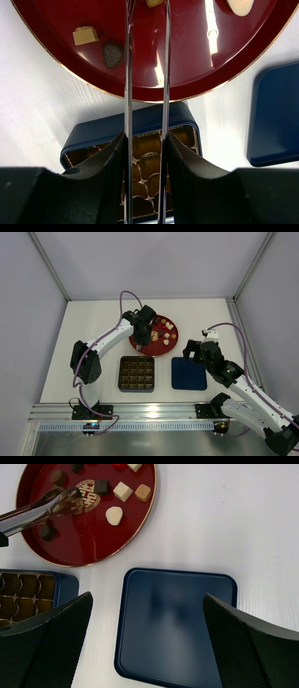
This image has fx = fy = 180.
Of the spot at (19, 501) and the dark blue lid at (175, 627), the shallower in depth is the dark blue lid at (175, 627).
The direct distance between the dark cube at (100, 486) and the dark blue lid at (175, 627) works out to 29.2cm.
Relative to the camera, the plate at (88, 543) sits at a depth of 35.3cm.
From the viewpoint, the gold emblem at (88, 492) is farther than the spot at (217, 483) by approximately 5.2cm.
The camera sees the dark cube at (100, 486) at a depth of 34.4cm.
